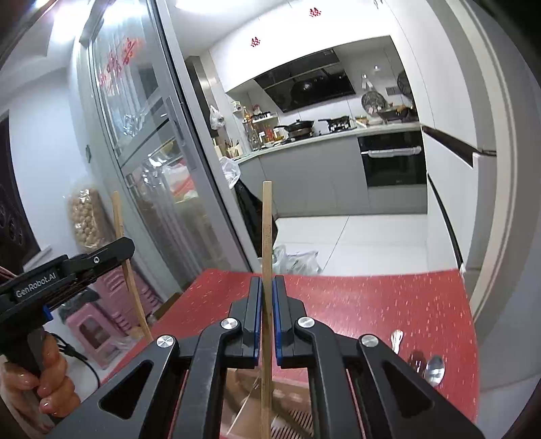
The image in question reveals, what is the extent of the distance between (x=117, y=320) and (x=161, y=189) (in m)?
1.09

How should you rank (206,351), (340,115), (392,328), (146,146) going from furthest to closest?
(340,115)
(146,146)
(392,328)
(206,351)

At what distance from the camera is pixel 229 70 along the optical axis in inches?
69.45

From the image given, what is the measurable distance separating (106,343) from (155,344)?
1.63 m

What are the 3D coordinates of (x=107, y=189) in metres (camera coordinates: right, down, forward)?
(-0.861, -0.224, 0.881)

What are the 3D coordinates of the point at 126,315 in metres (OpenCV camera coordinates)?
(-0.983, 0.603, 1.149)

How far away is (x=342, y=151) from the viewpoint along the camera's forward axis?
1572 millimetres

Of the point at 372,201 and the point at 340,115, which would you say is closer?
the point at 372,201

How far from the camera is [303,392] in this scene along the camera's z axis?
158 mm

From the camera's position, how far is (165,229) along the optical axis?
826 mm

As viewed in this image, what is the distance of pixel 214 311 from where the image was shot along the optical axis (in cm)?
49.1

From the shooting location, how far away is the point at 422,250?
1108 mm

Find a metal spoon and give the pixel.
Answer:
(434, 370)

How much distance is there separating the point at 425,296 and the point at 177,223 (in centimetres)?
81.6

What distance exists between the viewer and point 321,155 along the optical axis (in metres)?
1.70

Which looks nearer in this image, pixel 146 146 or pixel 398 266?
pixel 146 146

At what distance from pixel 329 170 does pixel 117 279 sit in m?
1.90

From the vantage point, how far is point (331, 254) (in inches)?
57.60
